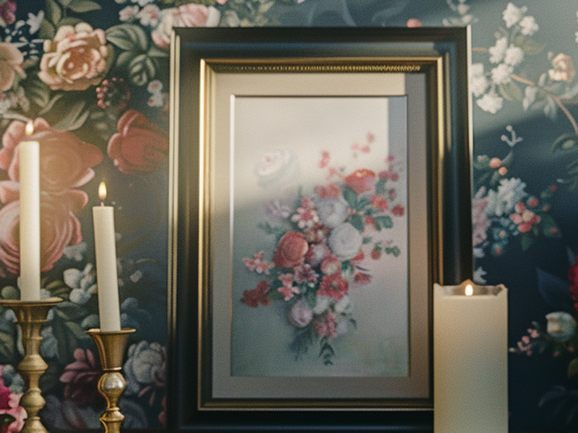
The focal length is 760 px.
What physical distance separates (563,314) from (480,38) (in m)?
0.42

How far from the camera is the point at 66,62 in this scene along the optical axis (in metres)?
1.13

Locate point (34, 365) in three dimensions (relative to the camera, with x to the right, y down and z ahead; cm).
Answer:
(-30, 18, 93)

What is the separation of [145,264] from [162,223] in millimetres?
64

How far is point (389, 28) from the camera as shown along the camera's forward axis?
3.59 ft

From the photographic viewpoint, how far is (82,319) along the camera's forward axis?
43.7 inches

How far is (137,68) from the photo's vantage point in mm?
1122

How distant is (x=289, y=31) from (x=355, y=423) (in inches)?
22.3

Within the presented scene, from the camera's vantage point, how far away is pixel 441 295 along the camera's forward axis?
3.08 feet

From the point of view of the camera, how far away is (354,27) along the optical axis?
110 centimetres

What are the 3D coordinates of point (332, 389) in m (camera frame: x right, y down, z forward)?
(0.06, 0.24, 1.06)

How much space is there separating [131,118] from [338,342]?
17.4 inches

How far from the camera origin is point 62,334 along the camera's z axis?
111 centimetres

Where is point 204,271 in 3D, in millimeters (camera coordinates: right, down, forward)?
(-120, 77, 1083)

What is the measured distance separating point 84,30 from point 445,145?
0.55m

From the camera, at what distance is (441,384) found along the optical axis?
93cm

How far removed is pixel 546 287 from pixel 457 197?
0.60 feet

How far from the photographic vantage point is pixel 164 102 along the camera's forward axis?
112 cm
